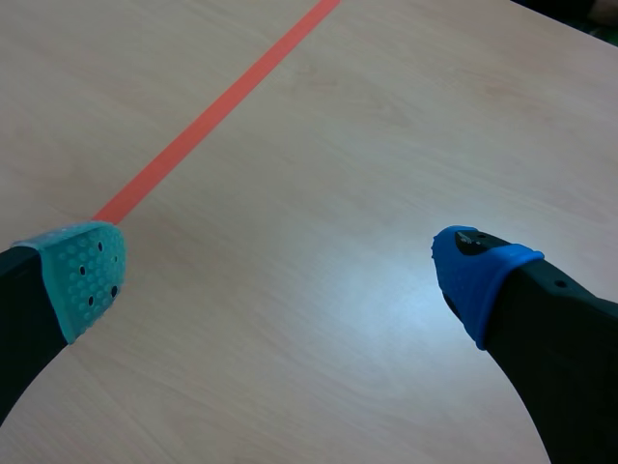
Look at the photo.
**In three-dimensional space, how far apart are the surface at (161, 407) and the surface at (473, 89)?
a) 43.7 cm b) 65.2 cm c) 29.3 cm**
a

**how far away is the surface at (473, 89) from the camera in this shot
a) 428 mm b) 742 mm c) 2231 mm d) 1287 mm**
a

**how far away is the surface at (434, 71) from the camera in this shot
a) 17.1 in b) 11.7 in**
a

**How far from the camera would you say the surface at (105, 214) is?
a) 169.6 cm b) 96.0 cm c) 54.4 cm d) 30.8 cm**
d

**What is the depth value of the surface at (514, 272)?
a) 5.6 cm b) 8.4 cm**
b

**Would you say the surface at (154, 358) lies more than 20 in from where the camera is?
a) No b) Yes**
a

